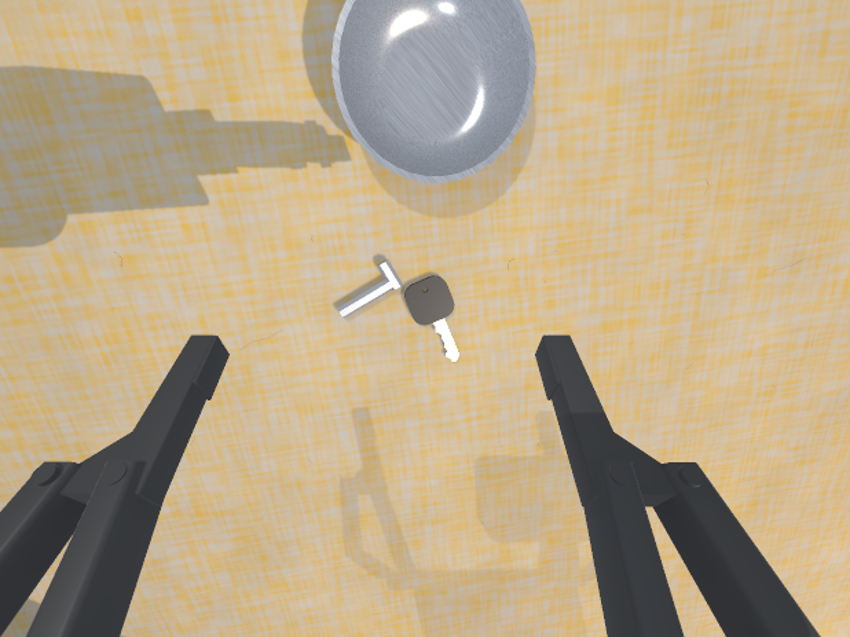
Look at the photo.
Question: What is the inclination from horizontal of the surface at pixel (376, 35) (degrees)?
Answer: 43

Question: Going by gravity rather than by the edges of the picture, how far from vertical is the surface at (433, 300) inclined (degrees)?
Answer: 90

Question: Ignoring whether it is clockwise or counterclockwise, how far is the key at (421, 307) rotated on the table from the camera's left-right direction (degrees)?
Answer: 68

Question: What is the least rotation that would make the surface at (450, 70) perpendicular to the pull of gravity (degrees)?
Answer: 0

